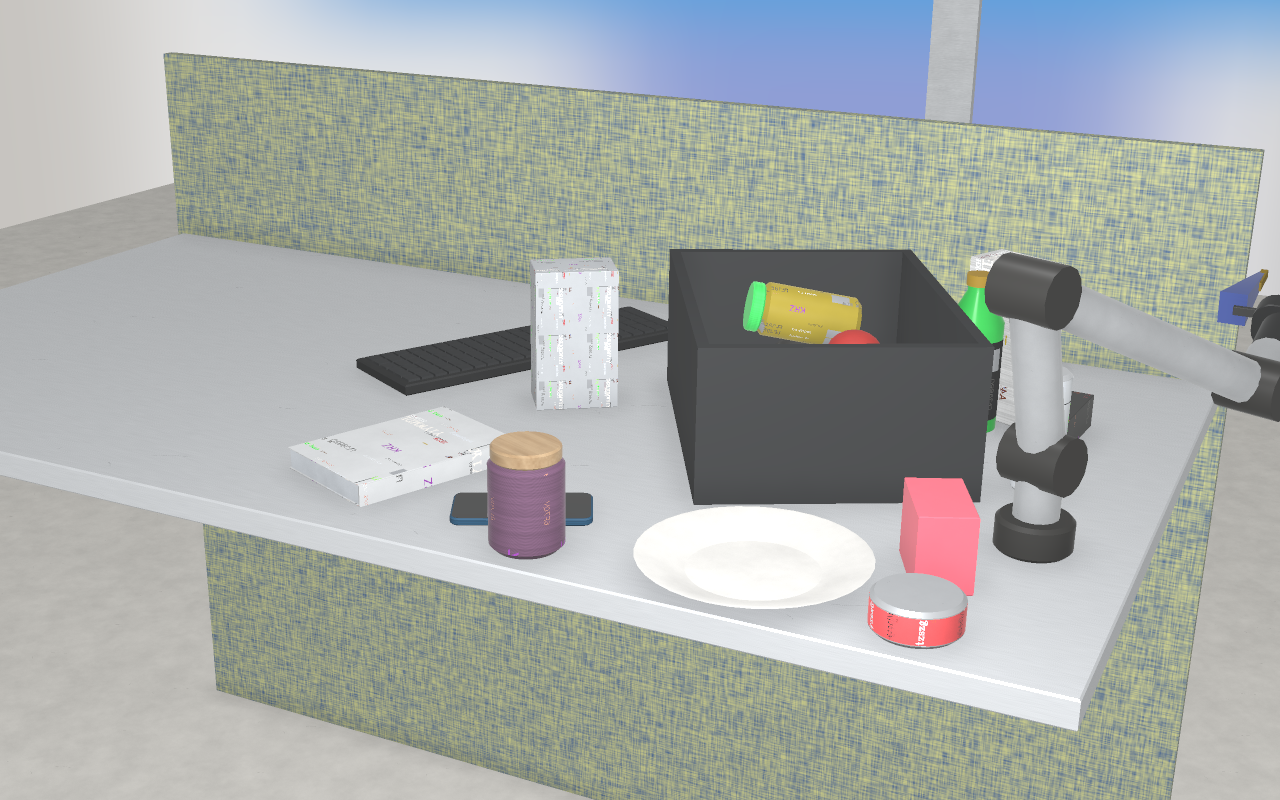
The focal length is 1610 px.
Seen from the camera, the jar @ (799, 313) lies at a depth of 6.1 feet.
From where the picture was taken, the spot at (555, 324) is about 6.2 feet away.
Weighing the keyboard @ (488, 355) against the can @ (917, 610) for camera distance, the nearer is the can.
